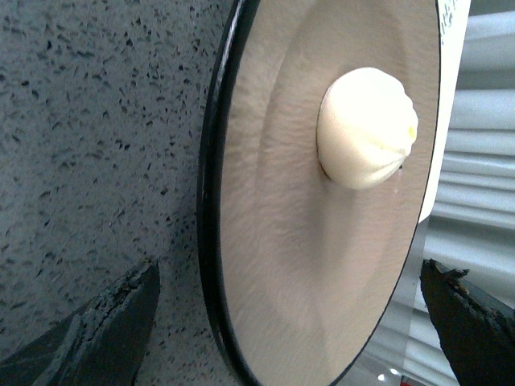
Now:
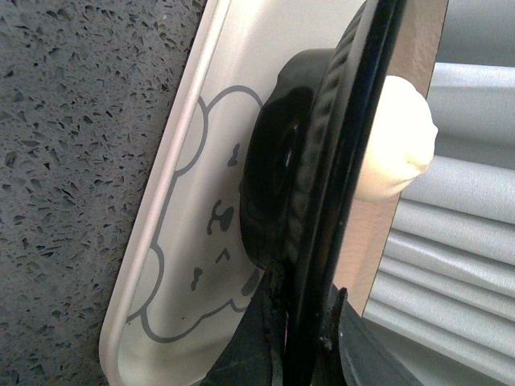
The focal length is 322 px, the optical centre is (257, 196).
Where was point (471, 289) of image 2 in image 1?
out of view
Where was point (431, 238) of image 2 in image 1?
[493, 153]
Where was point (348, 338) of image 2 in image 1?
on the gripper
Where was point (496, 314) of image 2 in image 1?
out of view
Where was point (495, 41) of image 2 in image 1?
out of view
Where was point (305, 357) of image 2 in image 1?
on the gripper
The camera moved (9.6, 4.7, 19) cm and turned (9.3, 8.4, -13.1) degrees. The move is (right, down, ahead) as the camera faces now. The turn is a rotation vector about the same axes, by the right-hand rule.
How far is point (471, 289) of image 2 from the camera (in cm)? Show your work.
In image 1: out of view, so can't triangulate
Estimated depth: about 31.5 cm
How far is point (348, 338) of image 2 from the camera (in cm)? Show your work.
In image 1: it moves with the camera, so can't triangulate
Estimated depth: about 6.6 cm
